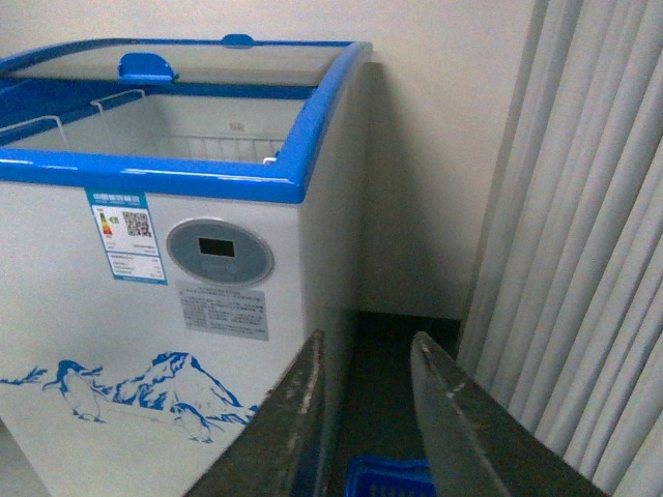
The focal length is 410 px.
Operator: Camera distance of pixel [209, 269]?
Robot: 42.5 centimeters
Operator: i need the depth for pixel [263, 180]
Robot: 36.9 centimeters
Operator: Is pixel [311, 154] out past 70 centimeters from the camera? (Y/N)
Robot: N
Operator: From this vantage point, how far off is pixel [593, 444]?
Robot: 49.1 centimeters
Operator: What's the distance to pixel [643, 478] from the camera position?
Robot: 42.0 centimeters
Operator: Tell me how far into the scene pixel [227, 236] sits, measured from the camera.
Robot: 40.2 centimeters
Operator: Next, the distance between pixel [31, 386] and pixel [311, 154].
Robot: 53.2 centimeters
